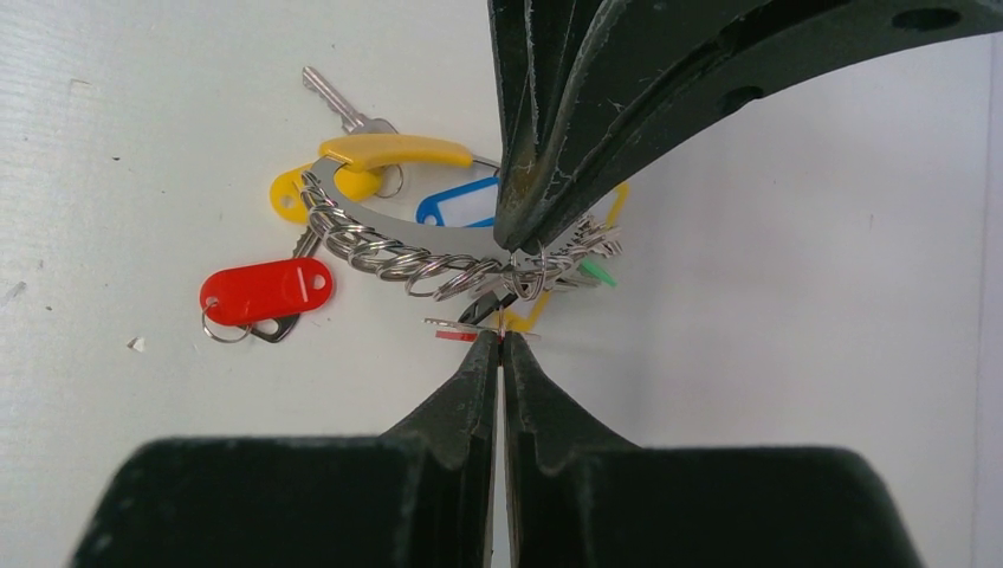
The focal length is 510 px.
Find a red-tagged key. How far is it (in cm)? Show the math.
Location: (270, 290)
Opposite edges: (262, 264), (271, 318)
Size in pixels = sqrt((271 - 262)^2 + (318 - 264)^2) = 55 px
True size: about 2.2 cm
Depth = focal length * true size / size in pixels = 510 * 2.2 / 55 = 20.4 cm
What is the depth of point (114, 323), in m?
0.18
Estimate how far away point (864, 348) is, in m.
0.39
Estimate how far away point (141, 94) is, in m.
0.19
